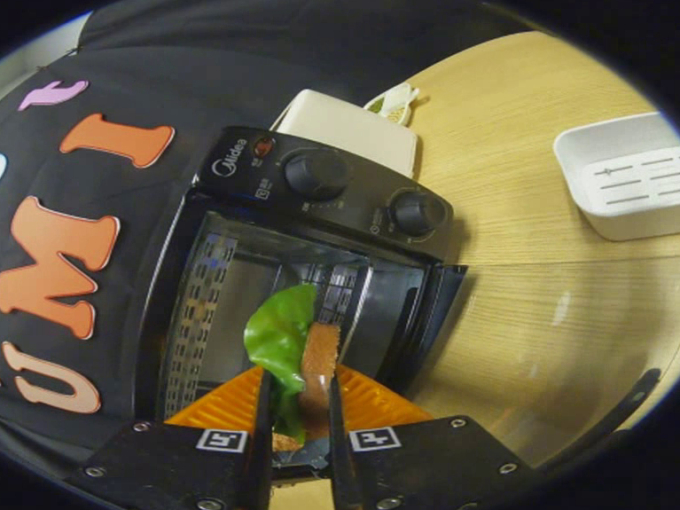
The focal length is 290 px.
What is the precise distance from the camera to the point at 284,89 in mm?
744

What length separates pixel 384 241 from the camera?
0.183 metres

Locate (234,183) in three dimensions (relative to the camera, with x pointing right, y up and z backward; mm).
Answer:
(-54, 44, -140)

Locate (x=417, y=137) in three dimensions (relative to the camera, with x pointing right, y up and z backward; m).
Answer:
(0.100, 0.167, -0.328)

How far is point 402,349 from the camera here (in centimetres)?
20.4

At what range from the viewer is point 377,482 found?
4.8cm

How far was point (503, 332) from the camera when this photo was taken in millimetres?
158

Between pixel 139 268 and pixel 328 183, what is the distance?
24.38 inches

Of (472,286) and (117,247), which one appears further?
(117,247)

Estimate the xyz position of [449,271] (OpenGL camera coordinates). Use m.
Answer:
(0.079, -0.013, -0.197)

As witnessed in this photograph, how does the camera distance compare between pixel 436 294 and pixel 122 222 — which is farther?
pixel 122 222

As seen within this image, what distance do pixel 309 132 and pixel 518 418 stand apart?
31.3 centimetres

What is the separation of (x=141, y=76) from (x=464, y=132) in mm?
905

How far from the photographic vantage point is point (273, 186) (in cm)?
14.9

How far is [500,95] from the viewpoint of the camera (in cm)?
22.3

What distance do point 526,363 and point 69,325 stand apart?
0.843 m

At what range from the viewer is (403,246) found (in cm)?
19.0

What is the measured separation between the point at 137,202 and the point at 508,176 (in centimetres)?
72.3

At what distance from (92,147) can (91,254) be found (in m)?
0.334

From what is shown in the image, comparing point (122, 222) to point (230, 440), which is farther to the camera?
point (122, 222)

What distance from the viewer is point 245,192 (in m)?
0.143

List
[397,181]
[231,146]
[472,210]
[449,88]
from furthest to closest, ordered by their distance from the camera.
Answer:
[449,88] > [472,210] > [397,181] > [231,146]

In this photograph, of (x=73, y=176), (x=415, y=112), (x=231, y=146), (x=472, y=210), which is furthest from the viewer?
(x=73, y=176)
